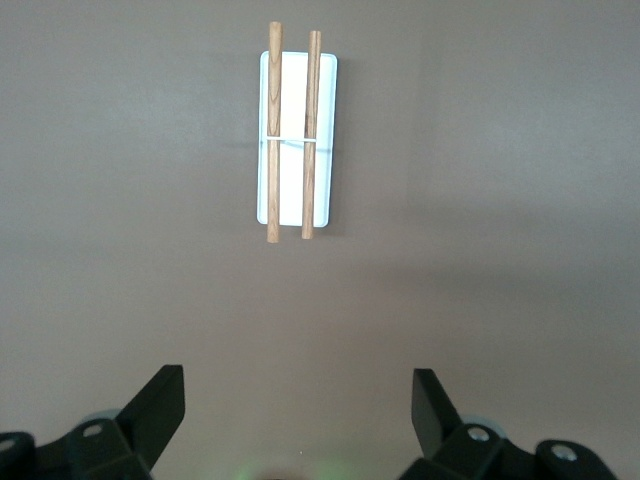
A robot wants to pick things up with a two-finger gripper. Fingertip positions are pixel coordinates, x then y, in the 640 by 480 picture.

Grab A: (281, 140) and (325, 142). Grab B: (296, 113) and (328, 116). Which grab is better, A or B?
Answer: B

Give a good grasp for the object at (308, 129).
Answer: [[299, 118], [325, 121]]

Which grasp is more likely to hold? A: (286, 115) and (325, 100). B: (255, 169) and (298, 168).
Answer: B

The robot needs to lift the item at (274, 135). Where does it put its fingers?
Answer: [[261, 139], [293, 139]]

